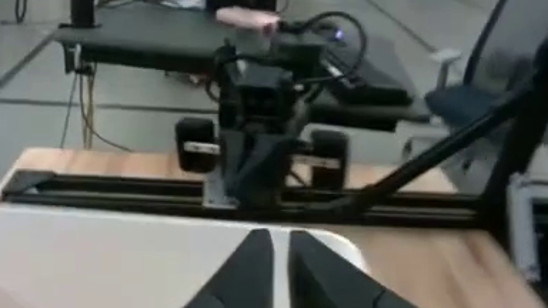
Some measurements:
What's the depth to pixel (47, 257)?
approximately 38.1 centimetres

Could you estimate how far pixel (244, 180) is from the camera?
approximately 46.7 centimetres

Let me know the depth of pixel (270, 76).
approximately 49.5 centimetres

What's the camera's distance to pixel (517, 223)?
approximately 82.1 centimetres

